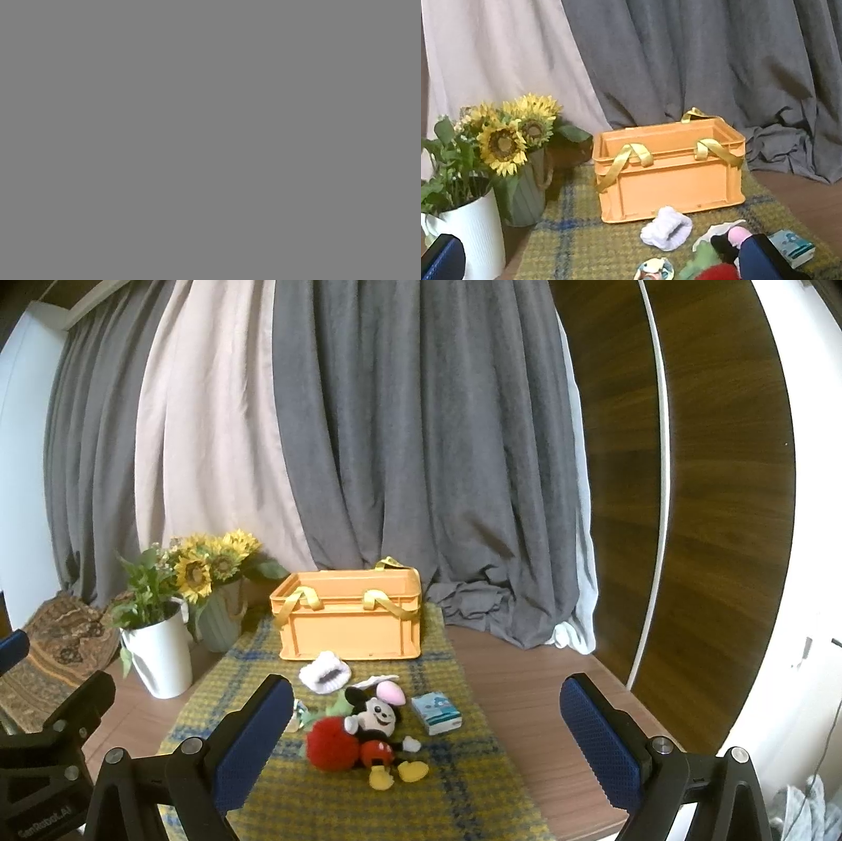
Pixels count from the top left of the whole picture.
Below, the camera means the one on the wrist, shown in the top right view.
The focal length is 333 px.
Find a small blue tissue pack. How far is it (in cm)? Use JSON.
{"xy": [793, 246], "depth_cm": 41.7}
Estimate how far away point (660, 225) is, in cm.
51.9
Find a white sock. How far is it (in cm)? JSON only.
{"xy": [667, 235], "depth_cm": 50.3}
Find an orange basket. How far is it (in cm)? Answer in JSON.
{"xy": [668, 177], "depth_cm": 60.4}
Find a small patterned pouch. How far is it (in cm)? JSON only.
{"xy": [649, 276], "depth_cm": 42.9}
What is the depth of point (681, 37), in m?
0.71
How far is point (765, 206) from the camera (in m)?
0.59
